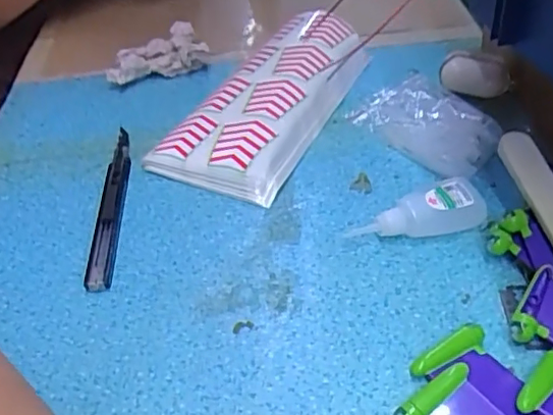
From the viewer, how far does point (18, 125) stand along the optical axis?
0.48m

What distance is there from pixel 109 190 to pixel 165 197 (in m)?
0.04

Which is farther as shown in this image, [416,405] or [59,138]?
[59,138]

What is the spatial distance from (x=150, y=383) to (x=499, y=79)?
339 mm

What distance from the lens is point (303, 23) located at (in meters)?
0.51

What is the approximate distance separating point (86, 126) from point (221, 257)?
18.6 cm

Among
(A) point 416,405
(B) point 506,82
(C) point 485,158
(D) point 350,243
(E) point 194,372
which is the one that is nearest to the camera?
(A) point 416,405

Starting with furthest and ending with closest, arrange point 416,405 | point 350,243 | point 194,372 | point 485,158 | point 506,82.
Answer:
point 506,82 → point 485,158 → point 350,243 → point 194,372 → point 416,405

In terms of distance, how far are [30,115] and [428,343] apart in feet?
1.21

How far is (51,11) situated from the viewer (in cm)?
67.8

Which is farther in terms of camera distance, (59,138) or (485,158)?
(59,138)

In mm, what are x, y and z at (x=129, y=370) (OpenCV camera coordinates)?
(-78, 87, 314)

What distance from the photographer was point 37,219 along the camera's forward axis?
15.82 inches

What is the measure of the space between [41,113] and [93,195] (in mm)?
133

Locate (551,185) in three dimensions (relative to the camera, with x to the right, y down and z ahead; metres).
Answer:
(0.156, -0.013, 0.340)

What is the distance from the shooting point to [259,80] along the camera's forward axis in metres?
0.47

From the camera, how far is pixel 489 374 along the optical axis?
294mm

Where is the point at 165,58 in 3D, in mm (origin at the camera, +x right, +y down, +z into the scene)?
(-98, -132, 521)

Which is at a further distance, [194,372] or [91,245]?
[91,245]

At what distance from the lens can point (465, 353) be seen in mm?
301

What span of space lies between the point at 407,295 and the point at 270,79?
21.0 centimetres

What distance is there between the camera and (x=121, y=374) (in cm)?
31.2

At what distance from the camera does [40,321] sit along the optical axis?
1.114 feet
